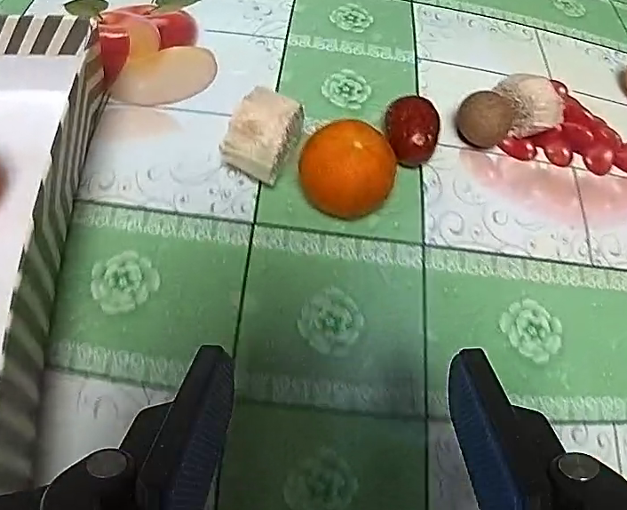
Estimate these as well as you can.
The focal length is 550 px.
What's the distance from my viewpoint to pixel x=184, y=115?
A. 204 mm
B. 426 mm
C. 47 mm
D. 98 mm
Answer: A
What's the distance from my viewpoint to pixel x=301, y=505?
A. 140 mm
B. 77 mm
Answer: A
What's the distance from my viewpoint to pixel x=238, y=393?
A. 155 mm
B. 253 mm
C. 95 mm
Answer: A
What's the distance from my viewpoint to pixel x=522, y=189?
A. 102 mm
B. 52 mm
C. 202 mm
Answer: C
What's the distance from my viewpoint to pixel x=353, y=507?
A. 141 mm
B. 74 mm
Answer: A
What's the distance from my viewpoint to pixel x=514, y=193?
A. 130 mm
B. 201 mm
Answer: B
